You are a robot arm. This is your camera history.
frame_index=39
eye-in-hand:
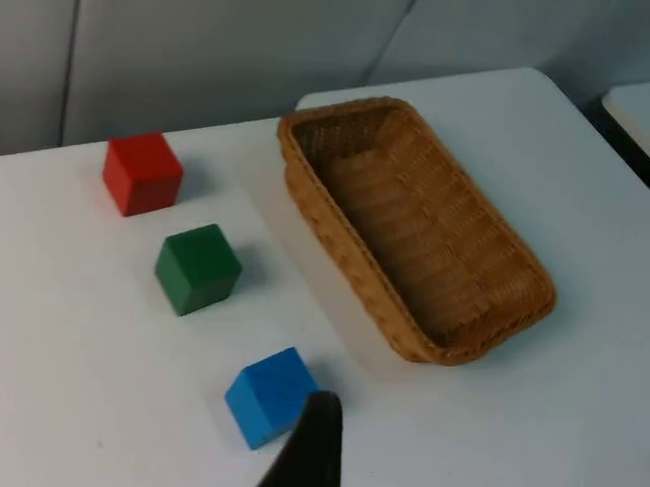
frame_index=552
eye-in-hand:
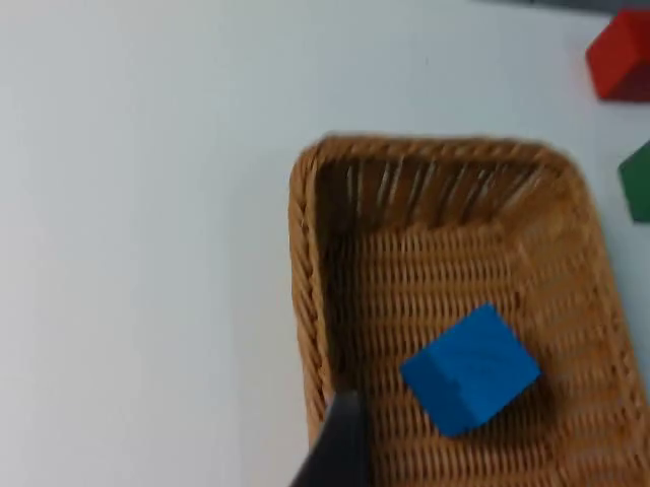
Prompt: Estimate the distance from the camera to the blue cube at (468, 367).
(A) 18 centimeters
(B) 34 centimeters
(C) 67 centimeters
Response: (B)

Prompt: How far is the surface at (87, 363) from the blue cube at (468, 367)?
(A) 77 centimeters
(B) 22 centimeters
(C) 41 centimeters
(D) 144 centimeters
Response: (B)

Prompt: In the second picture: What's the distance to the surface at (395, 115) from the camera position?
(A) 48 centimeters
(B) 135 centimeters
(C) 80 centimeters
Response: (A)

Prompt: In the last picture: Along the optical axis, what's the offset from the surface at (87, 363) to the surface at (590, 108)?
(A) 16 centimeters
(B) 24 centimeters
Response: (A)

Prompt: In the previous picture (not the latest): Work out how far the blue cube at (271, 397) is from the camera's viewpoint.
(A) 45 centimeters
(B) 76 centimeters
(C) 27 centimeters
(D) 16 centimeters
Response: (A)

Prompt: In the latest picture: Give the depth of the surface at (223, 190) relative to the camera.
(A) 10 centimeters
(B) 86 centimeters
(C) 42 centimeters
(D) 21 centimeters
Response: (C)

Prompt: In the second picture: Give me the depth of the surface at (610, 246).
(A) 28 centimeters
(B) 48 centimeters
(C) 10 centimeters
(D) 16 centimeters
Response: (B)

